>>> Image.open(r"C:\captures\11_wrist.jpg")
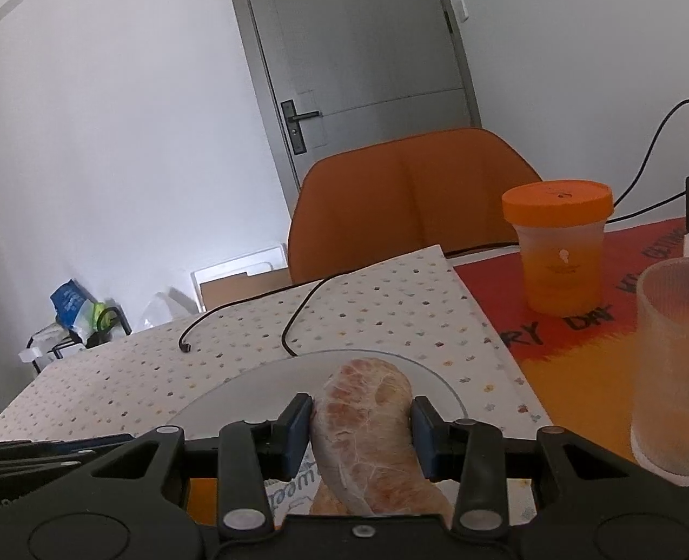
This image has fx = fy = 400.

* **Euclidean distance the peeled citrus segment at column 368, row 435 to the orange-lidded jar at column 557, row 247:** 0.263 m.
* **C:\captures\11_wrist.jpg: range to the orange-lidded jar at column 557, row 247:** 0.300 m.
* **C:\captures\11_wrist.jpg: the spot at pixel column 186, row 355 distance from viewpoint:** 0.453 m.
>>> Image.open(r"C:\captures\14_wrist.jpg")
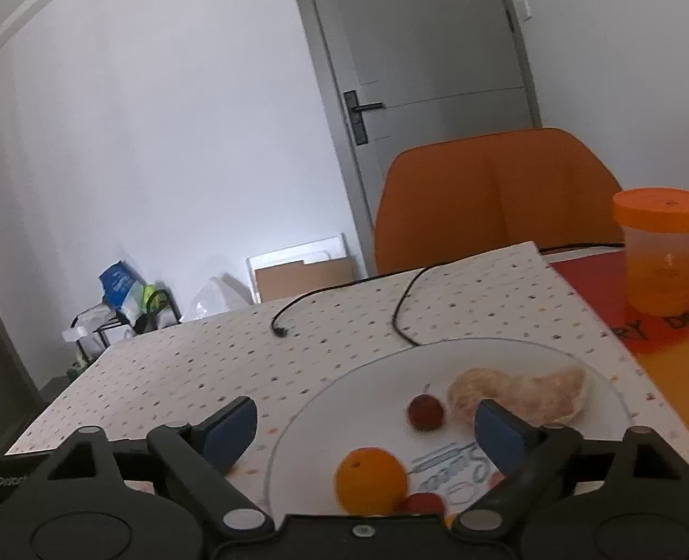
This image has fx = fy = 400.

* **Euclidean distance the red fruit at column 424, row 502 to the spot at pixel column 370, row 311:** 0.298 m.
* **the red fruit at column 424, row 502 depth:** 0.185 m.
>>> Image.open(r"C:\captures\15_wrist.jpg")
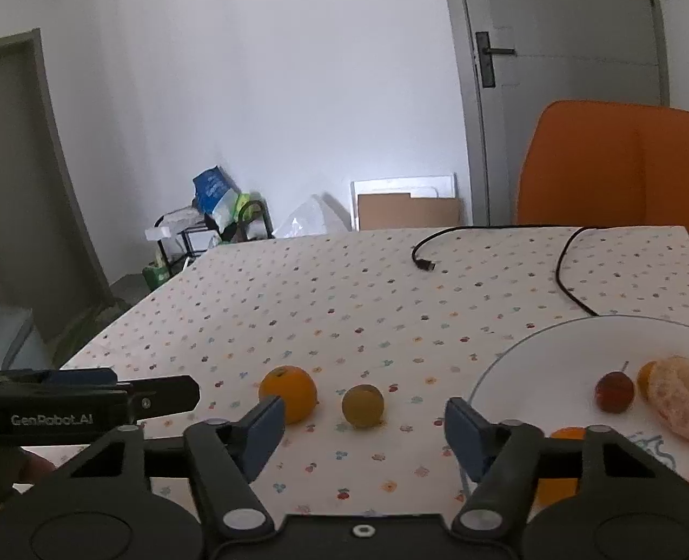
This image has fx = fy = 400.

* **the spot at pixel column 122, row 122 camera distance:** 2.037 m.
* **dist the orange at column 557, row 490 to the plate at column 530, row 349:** 0.099 m.
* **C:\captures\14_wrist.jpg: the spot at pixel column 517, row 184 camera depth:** 0.687 m.
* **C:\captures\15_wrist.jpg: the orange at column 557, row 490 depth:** 0.141 m.
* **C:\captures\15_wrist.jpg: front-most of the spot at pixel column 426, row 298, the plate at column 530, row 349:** The plate at column 530, row 349.
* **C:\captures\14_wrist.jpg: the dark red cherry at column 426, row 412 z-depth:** 0.256 m.
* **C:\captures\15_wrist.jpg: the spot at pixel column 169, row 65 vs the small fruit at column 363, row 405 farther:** The spot at pixel column 169, row 65.
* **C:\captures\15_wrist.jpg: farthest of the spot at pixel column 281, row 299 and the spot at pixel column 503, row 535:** The spot at pixel column 281, row 299.
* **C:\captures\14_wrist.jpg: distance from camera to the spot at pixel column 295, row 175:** 1.712 m.
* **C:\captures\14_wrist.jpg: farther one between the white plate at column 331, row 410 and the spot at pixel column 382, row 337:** The spot at pixel column 382, row 337.
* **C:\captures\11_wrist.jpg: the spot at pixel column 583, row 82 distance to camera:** 0.780 m.
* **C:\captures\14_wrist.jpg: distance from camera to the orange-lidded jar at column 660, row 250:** 0.275 m.
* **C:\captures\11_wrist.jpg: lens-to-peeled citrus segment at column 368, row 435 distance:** 0.110 m.
